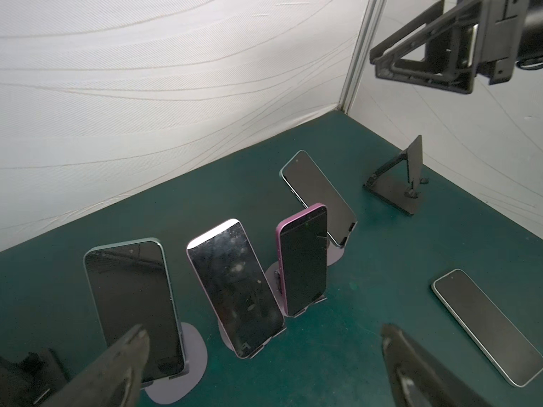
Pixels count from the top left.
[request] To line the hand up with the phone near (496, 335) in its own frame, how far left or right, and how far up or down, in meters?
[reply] Go 0.347 m right and 0.232 m down.
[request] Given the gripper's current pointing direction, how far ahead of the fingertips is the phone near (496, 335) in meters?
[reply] 0.167 m along the approach axis.
